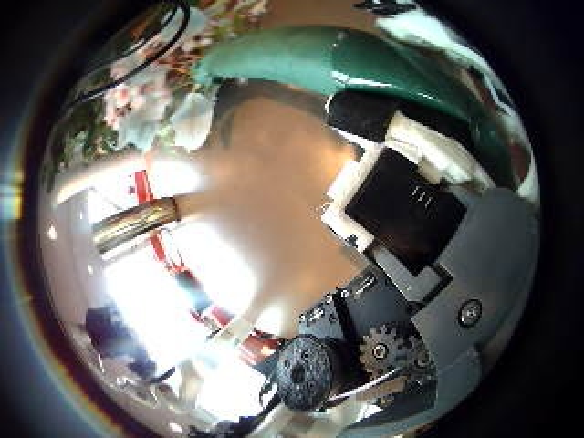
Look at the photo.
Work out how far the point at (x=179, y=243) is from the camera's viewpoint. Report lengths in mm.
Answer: Around 448 millimetres.
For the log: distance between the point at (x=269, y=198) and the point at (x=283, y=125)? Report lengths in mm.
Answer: Somewhere around 84 millimetres.
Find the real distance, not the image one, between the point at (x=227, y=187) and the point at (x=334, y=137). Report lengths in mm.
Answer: That's roughly 162 millimetres.
